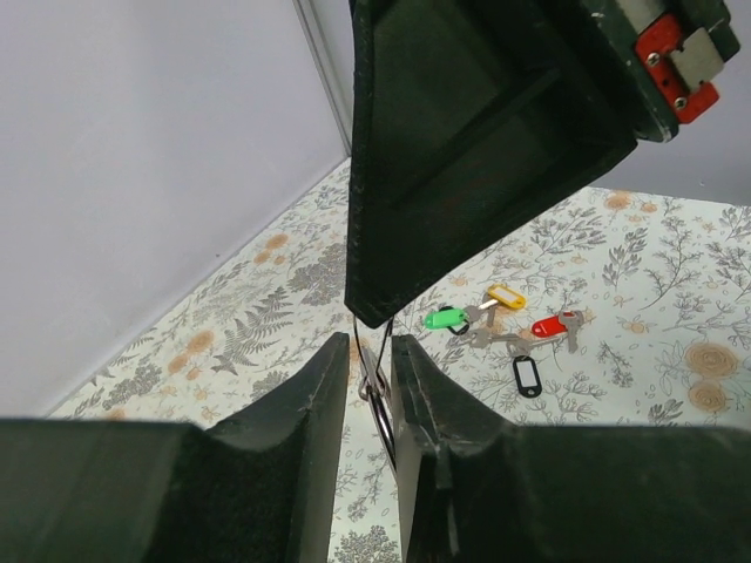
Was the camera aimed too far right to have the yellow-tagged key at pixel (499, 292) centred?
No
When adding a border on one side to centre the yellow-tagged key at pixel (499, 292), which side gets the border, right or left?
Right
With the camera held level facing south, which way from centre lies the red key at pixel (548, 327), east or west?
West
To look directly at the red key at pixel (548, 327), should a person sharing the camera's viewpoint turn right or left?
Right
